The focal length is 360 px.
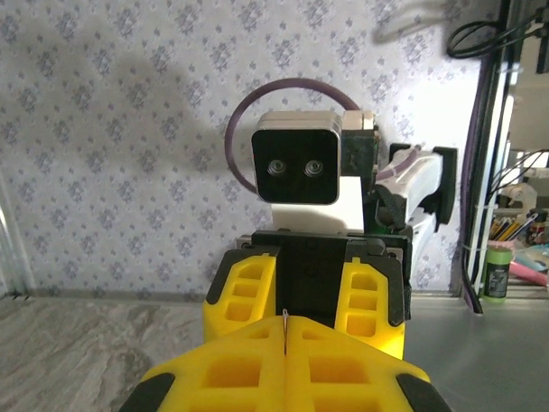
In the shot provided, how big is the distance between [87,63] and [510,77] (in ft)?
2.527

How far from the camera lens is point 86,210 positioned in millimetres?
792

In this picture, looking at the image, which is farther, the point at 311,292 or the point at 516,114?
the point at 516,114

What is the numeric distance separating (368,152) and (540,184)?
1.181 meters

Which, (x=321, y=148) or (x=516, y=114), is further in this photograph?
(x=516, y=114)

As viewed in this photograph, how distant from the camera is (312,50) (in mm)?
638

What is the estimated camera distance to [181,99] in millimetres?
691

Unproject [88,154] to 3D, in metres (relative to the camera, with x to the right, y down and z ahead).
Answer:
(-0.391, -0.109, 0.747)

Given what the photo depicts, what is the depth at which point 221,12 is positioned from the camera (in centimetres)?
63.4

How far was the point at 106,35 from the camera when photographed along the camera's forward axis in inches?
26.23

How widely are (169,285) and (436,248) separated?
1.973 feet

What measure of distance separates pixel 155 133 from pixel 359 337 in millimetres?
679

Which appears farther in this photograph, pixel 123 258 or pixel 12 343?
pixel 123 258

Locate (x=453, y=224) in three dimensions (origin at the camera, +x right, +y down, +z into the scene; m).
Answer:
(0.361, 0.037, 0.705)

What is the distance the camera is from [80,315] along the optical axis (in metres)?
0.725

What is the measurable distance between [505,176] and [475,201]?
0.067 m

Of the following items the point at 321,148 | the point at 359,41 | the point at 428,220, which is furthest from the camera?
the point at 359,41

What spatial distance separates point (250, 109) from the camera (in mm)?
681

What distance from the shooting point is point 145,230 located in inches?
31.25

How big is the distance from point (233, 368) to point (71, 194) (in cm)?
83.7

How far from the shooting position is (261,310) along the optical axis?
14.2 centimetres

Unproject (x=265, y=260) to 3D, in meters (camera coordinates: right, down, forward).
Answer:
(-0.004, 0.026, 0.166)

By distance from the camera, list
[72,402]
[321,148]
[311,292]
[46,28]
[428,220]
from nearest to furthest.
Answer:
1. [321,148]
2. [311,292]
3. [428,220]
4. [72,402]
5. [46,28]
